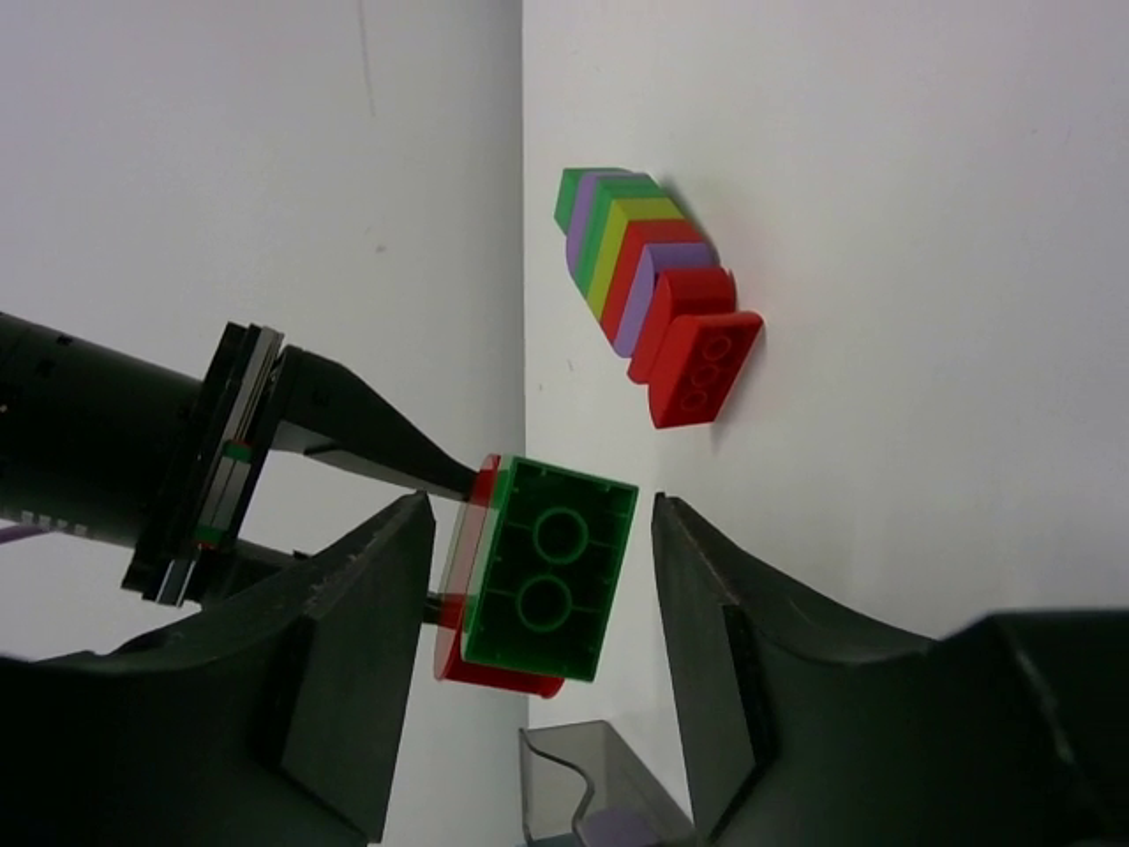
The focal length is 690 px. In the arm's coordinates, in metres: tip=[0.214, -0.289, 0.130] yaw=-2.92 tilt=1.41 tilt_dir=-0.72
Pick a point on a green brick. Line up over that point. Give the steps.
Green brick: at (558, 524)
Spot straight below the gripper: (996, 496)
Offset right in the image ~ -0.007 m
Offset up in the image ~ -0.004 m
Image right, in the arm's axes = (cos(yaw), sin(yaw)) = (cos(-2.92), sin(-2.92)) = (-0.976, -0.220)
Image up, in the arm's axes = (-sin(yaw), cos(yaw)) = (0.220, -0.976)
Move = offset right * image right + offset up * image up = -0.007 * (-0.976, -0.220) + (-0.004) * (0.220, -0.976) = (0.006, 0.005) m
New position = tip + move = (0.214, -0.289) + (0.006, 0.005) = (0.220, -0.284) m
Distance to move = sqrt(0.006**2 + 0.005**2) = 0.008 m
Lined up already (within 0.02 m)? 0.008 < 0.02, so yes
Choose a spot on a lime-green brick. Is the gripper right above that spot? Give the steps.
Lime-green brick: at (570, 177)
Spot straight below the gripper: (996, 496)
Offset right in the image ~ -0.204 m
Offset up in the image ~ 0.163 m
Image right, in the arm's axes = (cos(yaw), sin(yaw)) = (cos(-2.92), sin(-2.92)) = (-0.976, -0.220)
Image up, in the arm's axes = (-sin(yaw), cos(yaw)) = (0.220, -0.976)
Move = offset right * image right + offset up * image up = -0.204 * (-0.976, -0.220) + 0.163 * (0.220, -0.976) = (0.235, -0.114) m
New position = tip + move = (0.214, -0.289) + (0.235, -0.114) = (0.449, -0.403) m
Distance to move = sqrt(0.235**2 + (-0.114)**2) = 0.261 m
Lined up (within 0.02 m)? 0.261 >= 0.02, so no
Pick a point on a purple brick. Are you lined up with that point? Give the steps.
Purple brick: at (660, 256)
Spot straight below the gripper: (996, 496)
Offset right in the image ~ -0.133 m
Offset up in the image ~ 0.101 m
Image right, in the arm's axes = (cos(yaw), sin(yaw)) = (cos(-2.92), sin(-2.92)) = (-0.976, -0.220)
Image up, in the arm's axes = (-sin(yaw), cos(yaw)) = (0.220, -0.976)
Move = offset right * image right + offset up * image up = -0.133 * (-0.976, -0.220) + 0.101 * (0.220, -0.976) = (0.152, -0.069) m
New position = tip + move = (0.214, -0.289) + (0.152, -0.069) = (0.366, -0.358) m
Distance to move = sqrt(0.152**2 + (-0.069)**2) = 0.167 m
Lined up (within 0.02 m)? 0.167 >= 0.02, so no
